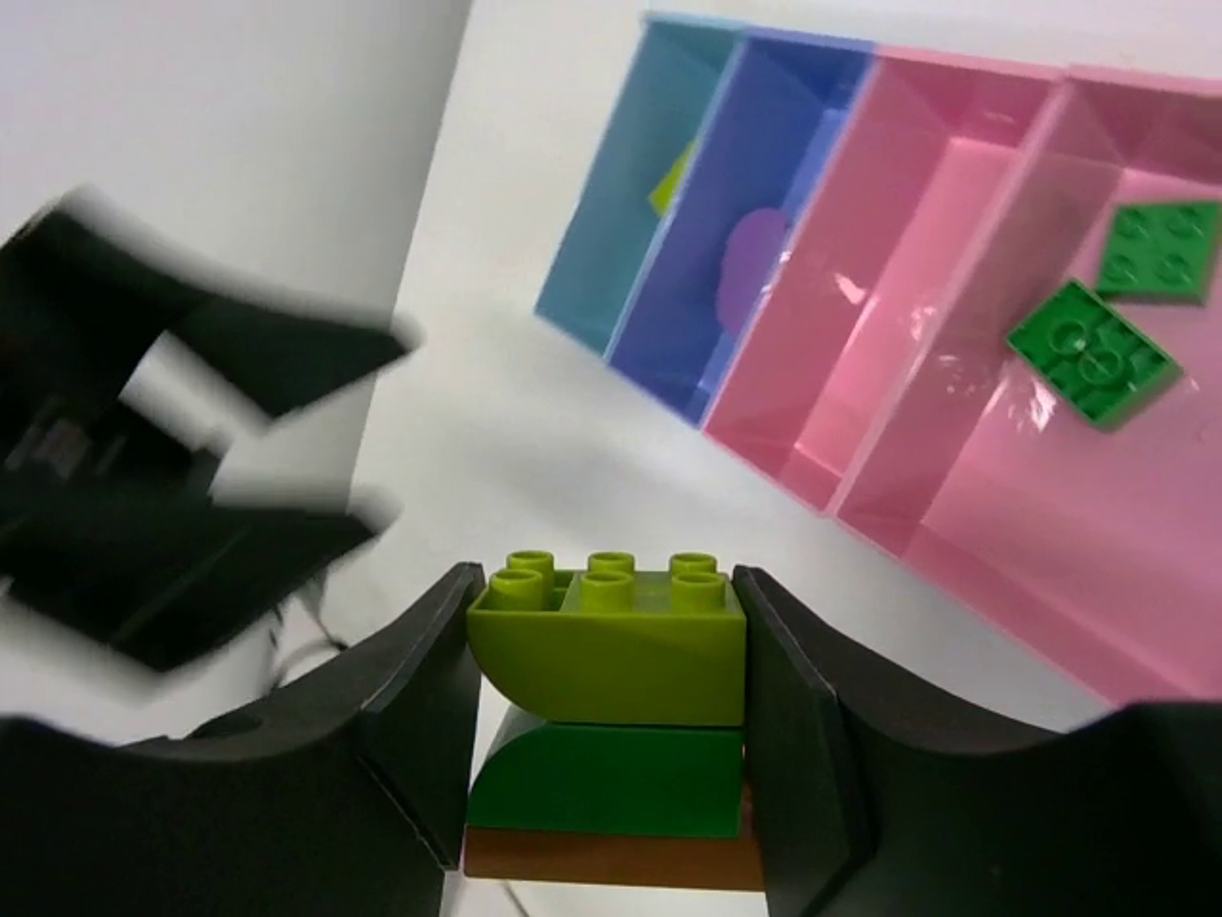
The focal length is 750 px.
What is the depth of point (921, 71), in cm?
27.7
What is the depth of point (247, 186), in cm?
68.0
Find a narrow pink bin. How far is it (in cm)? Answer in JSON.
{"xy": [1079, 535], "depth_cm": 28.2}
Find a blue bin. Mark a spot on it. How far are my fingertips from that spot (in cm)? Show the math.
Where the fingertips would meet: pixel (610, 577), depth ≈ 14.9 cm
Blue bin: pixel (791, 85), depth ≈ 35.8 cm
Forward = object depth - fingertip depth = 35.8 - 14.9 = 20.9 cm
Right of the fingertips ≈ 8.3 cm
Down from the fingertips ≈ -20.5 cm
Distance = sqrt(forward^2 + right^2 + down^2) = sqrt(20.9^2 + 8.3^2 + (-20.5)^2) = 30.4 cm
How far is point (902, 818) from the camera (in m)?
0.057
